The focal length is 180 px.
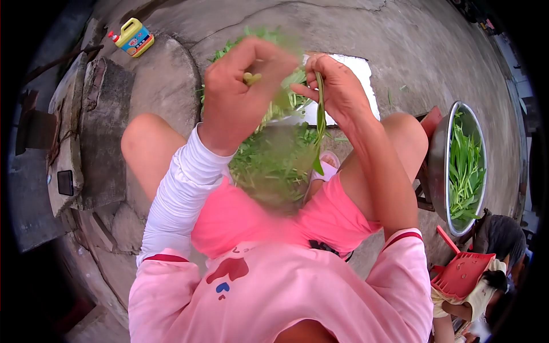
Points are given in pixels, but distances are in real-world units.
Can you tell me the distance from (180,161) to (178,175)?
0.019m

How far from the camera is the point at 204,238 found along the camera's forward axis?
1.102 feet

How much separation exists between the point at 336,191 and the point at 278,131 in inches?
13.58

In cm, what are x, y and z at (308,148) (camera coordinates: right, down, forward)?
(12.0, -8.8, 62.5)

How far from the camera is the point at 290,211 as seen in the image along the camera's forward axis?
636mm

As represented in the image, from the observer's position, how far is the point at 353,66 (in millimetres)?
576

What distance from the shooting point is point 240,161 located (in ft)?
1.982

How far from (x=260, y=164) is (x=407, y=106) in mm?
741

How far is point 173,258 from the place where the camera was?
0.596ft

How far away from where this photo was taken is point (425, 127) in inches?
13.93

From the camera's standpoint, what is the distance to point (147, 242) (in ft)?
0.618

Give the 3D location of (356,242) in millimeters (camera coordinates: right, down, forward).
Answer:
(191, 167, 359)

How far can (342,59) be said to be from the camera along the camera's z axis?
57.5 centimetres

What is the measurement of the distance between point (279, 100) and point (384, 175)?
373mm

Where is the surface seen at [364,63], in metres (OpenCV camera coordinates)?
(0.381, -0.468, 0.575)

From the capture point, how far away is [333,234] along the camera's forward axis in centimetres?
36.1
